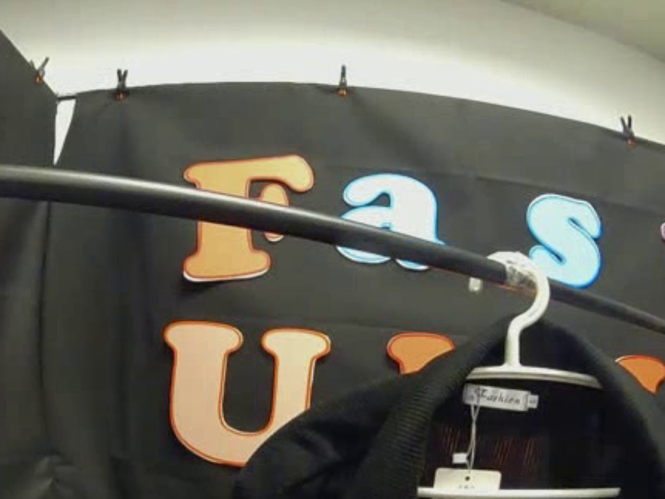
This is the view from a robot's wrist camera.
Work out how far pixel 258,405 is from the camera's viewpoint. 96.6 centimetres
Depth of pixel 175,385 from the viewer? 98.3 centimetres
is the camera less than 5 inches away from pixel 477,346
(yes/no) no
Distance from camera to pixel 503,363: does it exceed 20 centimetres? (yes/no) yes
